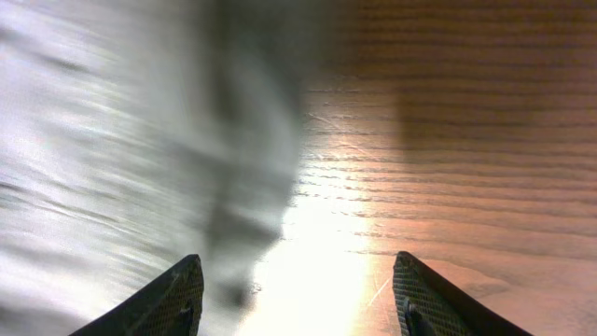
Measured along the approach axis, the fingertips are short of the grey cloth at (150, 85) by five centimetres.
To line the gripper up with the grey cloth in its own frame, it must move five centimetres up.
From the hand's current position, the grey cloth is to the left.
